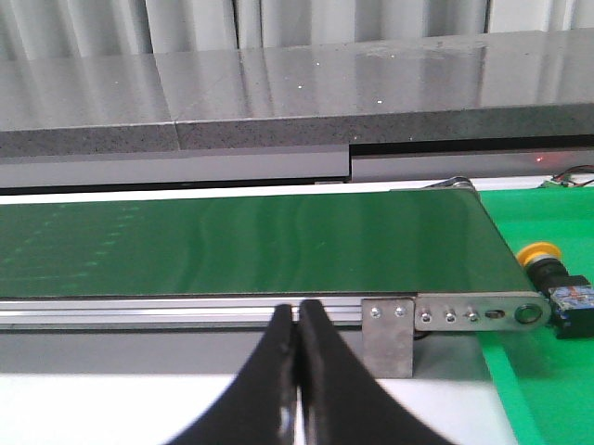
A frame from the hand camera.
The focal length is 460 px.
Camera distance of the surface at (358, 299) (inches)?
11.7 inches
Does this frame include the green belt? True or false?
true
